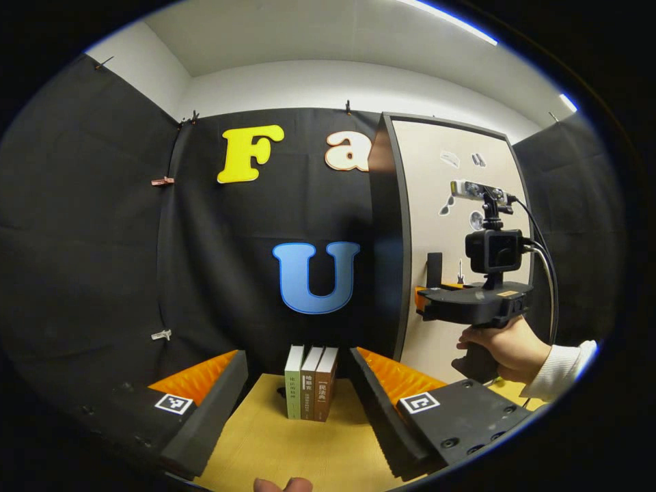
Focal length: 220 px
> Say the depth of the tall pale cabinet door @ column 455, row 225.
I'd estimate 39.2cm.
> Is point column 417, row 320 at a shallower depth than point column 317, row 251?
yes
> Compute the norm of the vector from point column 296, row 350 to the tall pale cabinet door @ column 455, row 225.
Close to 56.7cm.
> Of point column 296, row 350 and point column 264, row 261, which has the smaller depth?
That would be point column 296, row 350.
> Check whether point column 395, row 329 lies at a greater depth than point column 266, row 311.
no
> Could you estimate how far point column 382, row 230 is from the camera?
Around 58.8cm.
